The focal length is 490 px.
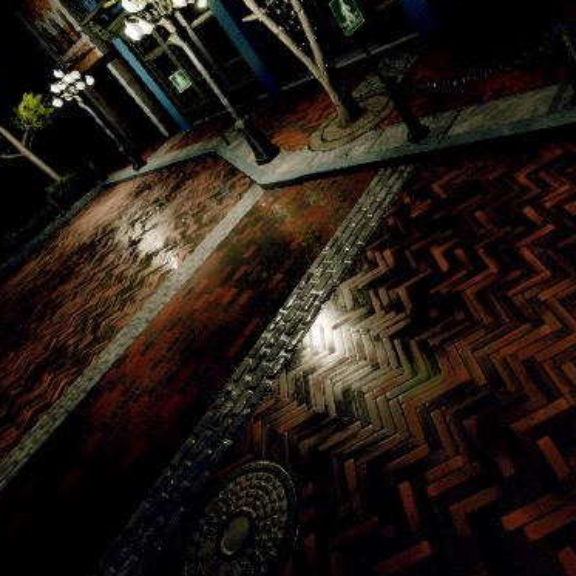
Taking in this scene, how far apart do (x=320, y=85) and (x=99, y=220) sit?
25.0 feet

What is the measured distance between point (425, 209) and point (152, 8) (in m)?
5.54

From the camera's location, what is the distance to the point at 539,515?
2.58 metres

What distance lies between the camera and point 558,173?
4156mm

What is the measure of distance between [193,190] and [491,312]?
27.9 feet

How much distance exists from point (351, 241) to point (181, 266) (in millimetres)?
3482

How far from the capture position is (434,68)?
291 inches

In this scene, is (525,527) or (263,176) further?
(263,176)

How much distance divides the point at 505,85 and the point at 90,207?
1469 cm

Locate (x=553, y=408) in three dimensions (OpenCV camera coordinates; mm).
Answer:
(1539, 679, 2866)

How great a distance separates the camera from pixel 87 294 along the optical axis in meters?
9.90

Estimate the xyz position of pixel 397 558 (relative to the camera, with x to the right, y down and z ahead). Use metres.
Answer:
(0.61, 1.44, 2.90)

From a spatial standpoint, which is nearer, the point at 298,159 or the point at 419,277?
the point at 419,277

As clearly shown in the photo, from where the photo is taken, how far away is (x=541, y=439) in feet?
9.20

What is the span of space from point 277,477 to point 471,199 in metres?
3.01

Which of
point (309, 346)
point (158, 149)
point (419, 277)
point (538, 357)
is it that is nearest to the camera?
point (538, 357)

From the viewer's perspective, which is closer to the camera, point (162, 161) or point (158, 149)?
point (162, 161)

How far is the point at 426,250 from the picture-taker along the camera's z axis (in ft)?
14.9

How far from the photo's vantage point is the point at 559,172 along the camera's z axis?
4.16m

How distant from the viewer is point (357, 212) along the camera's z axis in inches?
230

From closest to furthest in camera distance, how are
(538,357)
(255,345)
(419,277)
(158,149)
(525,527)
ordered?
1. (525,527)
2. (538,357)
3. (419,277)
4. (255,345)
5. (158,149)

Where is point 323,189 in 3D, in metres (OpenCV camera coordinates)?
(0.51, -1.44, 6.90)

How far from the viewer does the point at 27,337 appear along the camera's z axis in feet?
33.2
